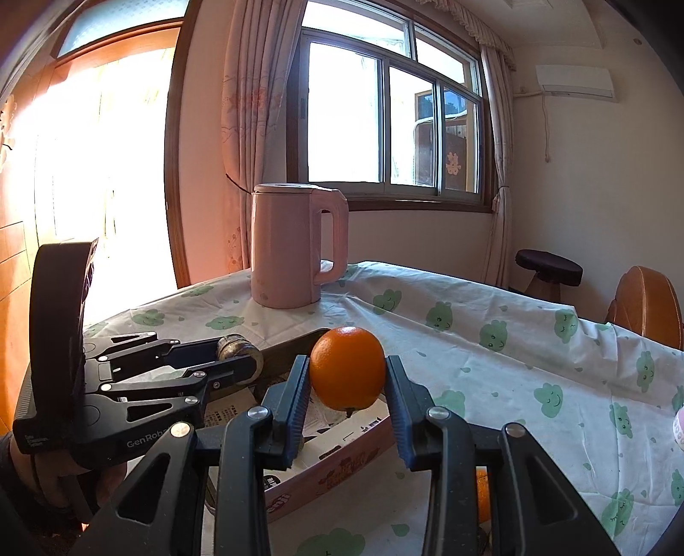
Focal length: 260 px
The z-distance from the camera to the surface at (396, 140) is 4.7ft.
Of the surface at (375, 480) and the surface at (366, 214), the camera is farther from the surface at (366, 214).
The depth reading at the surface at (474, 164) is 6.1ft.
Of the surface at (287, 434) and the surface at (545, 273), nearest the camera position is the surface at (287, 434).
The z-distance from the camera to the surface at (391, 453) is 0.7ft.
